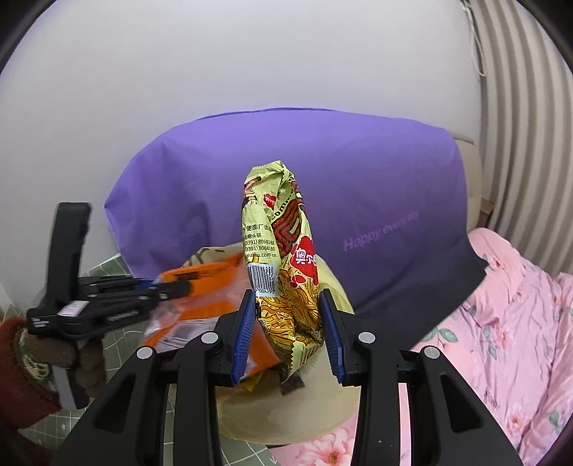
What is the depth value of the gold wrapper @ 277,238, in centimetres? ~12.8 cm
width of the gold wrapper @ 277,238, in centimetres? ~3.7 cm
